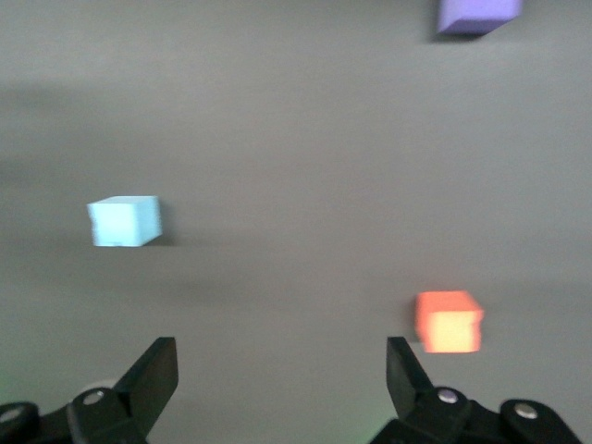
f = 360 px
The purple block located at column 476, row 14 to the orange block located at column 449, row 321, how far (inches)?
The distance separating the purple block located at column 476, row 14 and the orange block located at column 449, row 321 is roughly 14.7 in.
closer to camera: the purple block located at column 476, row 14 or pixel column 109, row 252?
In the comparison between the purple block located at column 476, row 14 and pixel column 109, row 252, the closer to the camera is the purple block located at column 476, row 14.
How far does the camera sit from pixel column 472, row 267 (inches)?
From the viewpoint of this photo, pixel column 472, row 267 is 20.6 in away.
What's the length of the vector from pixel column 109, row 252 to pixel column 325, row 118 (inches)?
Between pixel column 109, row 252 and pixel column 325, row 118, the distance is 15.2 in.
